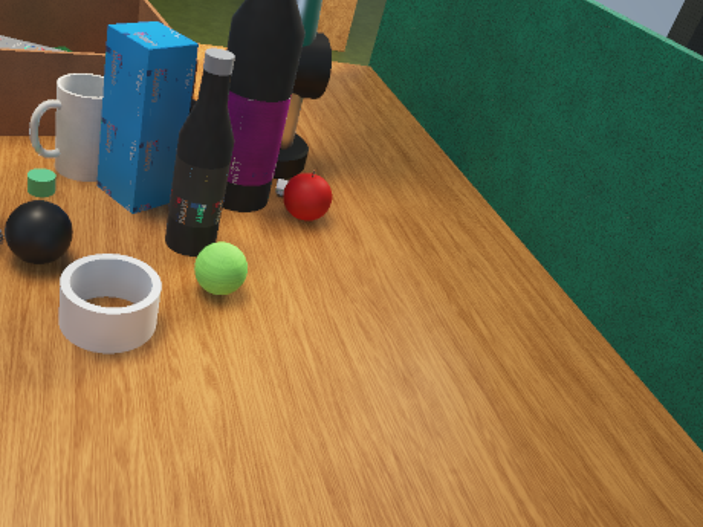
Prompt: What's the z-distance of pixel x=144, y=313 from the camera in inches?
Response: 24.8

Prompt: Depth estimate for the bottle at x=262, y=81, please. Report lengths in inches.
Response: 31.6

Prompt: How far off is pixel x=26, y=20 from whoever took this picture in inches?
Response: 43.3

